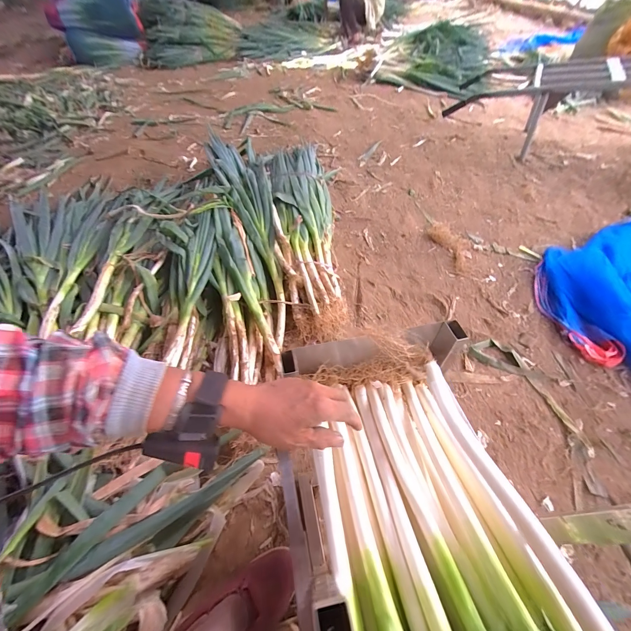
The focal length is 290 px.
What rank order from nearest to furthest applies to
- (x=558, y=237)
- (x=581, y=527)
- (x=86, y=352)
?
1. (x=86, y=352)
2. (x=581, y=527)
3. (x=558, y=237)

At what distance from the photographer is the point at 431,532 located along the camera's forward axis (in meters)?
0.365

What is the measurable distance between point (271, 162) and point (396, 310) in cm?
73.6

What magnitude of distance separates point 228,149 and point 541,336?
1.171 m

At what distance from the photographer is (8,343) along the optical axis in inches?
7.82

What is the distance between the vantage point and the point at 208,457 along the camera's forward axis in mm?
277

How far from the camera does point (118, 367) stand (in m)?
0.229

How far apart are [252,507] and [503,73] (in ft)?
8.576

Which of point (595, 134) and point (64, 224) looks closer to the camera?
point (64, 224)

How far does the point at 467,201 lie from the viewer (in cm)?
117.6

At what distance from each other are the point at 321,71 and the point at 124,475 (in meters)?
2.363

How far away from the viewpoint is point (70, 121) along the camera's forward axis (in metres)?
1.581

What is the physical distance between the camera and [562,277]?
889mm

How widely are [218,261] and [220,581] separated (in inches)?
26.79

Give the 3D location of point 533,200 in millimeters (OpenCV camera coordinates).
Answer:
(886, -466, 1182)

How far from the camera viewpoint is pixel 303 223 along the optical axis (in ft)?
2.922

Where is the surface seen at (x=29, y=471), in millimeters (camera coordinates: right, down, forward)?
(-497, 271, 506)

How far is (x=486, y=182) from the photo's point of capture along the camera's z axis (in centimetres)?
124.8

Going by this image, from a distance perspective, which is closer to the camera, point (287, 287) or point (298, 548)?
point (298, 548)

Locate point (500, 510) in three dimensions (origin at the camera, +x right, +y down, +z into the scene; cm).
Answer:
(24.3, 25.6, 38.3)

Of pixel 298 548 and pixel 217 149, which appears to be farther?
pixel 217 149

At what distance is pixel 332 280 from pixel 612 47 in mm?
2358

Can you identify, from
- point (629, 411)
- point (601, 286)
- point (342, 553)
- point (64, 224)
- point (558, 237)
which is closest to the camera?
point (342, 553)
